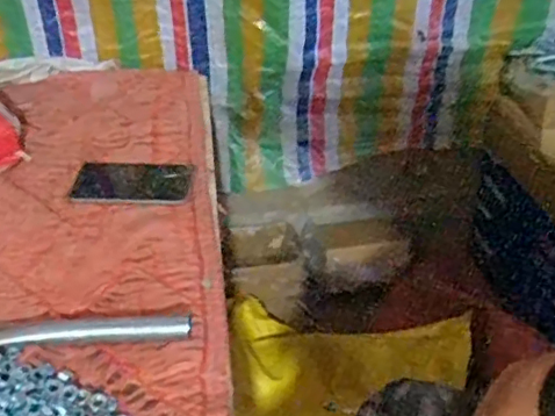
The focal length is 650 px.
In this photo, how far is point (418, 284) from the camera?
127.5cm

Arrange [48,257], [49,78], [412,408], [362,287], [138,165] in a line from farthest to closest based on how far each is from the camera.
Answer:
[362,287], [49,78], [138,165], [48,257], [412,408]

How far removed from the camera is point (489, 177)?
3.927 ft

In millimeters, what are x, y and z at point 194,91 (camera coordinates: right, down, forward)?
(-129, -181, 988)

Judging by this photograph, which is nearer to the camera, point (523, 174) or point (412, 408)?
point (412, 408)

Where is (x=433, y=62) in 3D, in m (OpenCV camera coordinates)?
(0.263, -0.248, 1.103)

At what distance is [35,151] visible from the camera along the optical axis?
0.857 metres

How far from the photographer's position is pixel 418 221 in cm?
131.2

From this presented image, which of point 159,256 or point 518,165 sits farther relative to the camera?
point 518,165

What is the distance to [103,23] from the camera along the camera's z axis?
970mm

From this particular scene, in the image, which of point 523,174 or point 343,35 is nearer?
point 343,35

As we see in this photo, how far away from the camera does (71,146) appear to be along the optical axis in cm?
86.8

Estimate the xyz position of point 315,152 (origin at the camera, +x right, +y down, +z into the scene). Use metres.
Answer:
(0.067, -0.102, 1.190)

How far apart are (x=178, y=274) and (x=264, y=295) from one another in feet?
1.888

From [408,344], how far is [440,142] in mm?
358

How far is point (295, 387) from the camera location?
1105 mm

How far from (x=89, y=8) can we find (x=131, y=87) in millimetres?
137

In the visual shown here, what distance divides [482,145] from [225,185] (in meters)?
0.460

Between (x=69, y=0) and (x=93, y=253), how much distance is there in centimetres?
43.3

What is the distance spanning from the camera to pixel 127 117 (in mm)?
921

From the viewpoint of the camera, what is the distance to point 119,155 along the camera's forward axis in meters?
0.865

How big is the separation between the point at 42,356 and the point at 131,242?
0.165 metres

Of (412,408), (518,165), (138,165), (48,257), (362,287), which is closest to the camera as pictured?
(412,408)
